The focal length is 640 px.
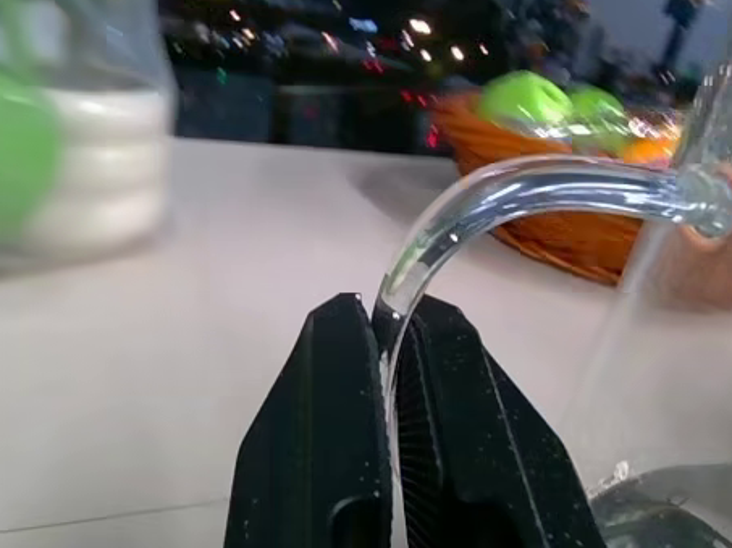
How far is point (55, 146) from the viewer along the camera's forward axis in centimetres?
21.1

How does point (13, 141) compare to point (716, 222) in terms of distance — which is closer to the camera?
point (716, 222)

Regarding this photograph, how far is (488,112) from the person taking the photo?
46.0 centimetres

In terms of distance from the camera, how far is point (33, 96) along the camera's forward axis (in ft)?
0.66

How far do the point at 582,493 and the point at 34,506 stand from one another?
5.61 inches

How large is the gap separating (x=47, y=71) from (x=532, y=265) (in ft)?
0.95

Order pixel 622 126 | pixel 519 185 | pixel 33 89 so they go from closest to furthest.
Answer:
pixel 519 185 < pixel 33 89 < pixel 622 126

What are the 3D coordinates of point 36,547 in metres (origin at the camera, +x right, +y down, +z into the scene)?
(-0.077, 0.064, 0.142)

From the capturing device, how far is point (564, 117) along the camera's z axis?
447 mm

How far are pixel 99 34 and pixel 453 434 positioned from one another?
223 mm

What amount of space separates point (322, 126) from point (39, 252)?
629mm

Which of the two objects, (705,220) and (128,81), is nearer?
(705,220)

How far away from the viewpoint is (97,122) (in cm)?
24.4

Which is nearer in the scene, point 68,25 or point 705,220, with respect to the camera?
point 705,220

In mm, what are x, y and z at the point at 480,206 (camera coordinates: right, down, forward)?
(14, -8, 78)

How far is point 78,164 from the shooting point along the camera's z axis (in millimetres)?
244

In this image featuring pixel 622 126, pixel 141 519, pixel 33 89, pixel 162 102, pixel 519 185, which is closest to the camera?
pixel 519 185

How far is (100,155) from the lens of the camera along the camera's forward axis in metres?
0.25

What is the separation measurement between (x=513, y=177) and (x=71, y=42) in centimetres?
20.0

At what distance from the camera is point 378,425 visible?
66mm

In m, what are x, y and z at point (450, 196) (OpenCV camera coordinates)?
(0.010, -0.010, 0.080)

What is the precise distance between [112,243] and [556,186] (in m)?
0.23

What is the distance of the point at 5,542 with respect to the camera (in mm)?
141
